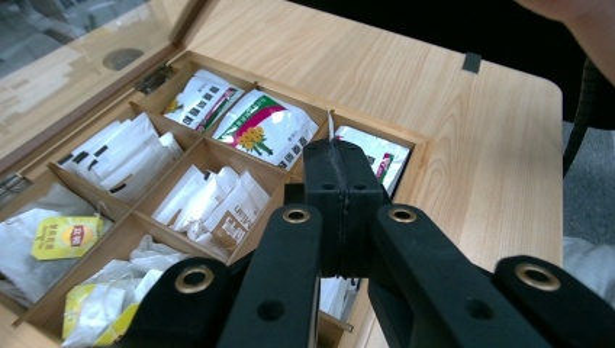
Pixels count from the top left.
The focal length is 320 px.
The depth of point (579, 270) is 0.305 m.
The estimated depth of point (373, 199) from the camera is 0.088 m.
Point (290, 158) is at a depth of 0.245 m.
